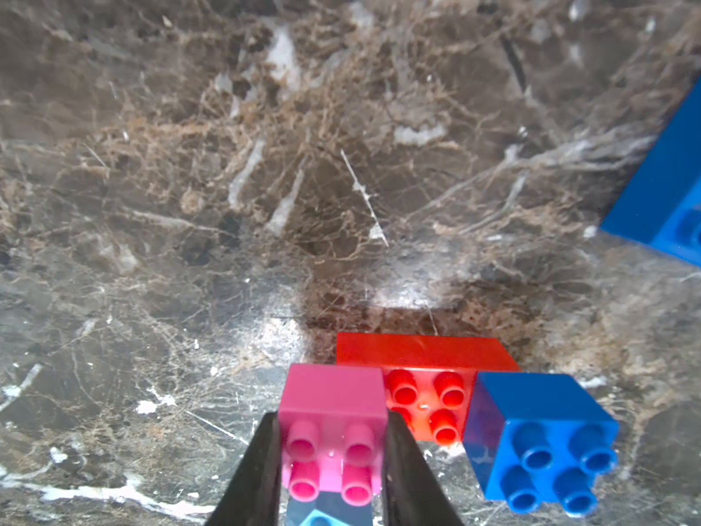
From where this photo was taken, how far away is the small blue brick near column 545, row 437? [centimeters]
9 centimeters
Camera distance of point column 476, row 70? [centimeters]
9 centimeters
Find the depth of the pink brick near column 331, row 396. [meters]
0.09 meters
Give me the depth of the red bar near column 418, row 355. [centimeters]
11 centimeters
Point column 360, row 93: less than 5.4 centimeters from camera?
No
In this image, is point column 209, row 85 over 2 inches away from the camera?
Yes
